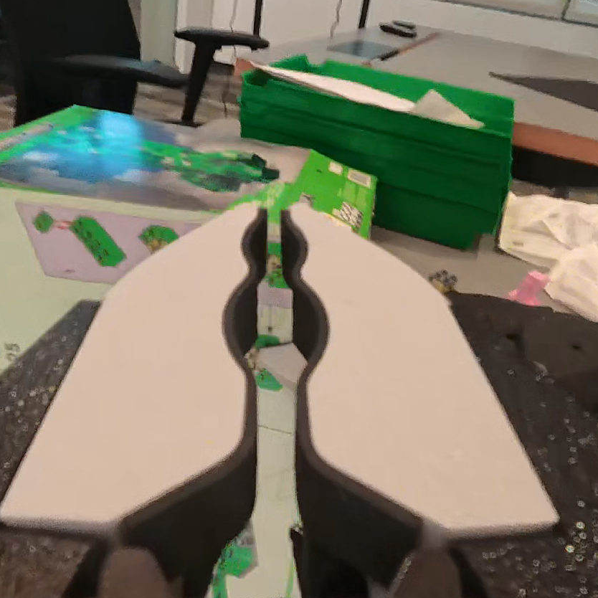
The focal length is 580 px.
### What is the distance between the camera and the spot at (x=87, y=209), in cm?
Maybe 18.0 cm.

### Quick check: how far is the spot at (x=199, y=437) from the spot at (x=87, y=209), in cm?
Best guess: 12.8 cm.

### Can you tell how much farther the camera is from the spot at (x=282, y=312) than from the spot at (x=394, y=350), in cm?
Roughly 27.1 cm farther from the camera.

